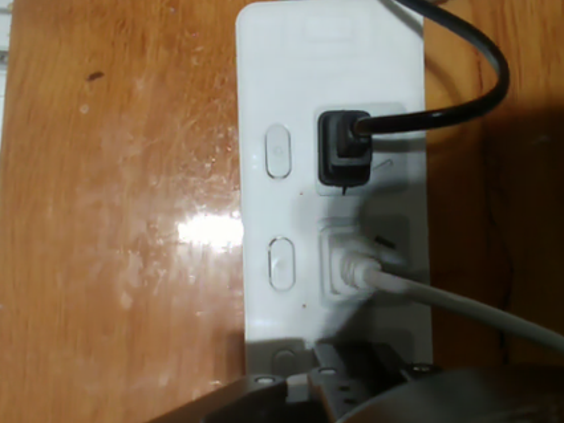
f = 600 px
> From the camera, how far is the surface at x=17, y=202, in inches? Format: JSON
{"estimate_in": 9.8}
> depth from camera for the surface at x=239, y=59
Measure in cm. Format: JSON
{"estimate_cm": 22.2}
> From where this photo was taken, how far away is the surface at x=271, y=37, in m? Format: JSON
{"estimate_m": 0.221}
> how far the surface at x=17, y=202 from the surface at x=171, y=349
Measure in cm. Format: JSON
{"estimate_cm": 9.0}
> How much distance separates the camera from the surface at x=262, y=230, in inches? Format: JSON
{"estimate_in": 8.6}
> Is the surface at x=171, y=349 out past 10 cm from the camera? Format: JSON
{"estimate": true}
